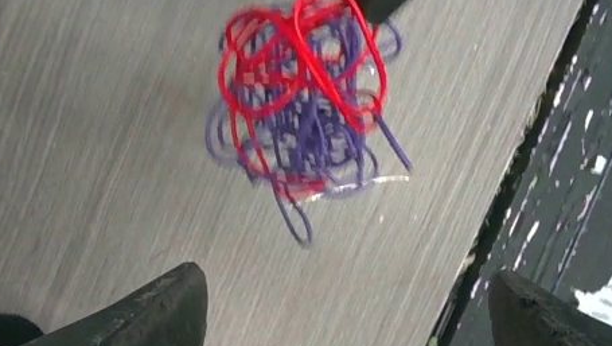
Checking point [250, 241] against point [498, 298], the one with less depth is point [498, 298].
Point [600, 225] lies at roughly 15.9 inches from the camera.
The z-distance from the camera to point [394, 193] is 14.6 inches.
Point [550, 264] has a depth from the camera of 15.7 inches.
Point [502, 30] has a depth from the camera of 14.6 inches.
Looking through the camera, point [256, 216] is about 13.9 inches away.
The distance of point [250, 241] from point [394, 193] is about 3.8 inches.
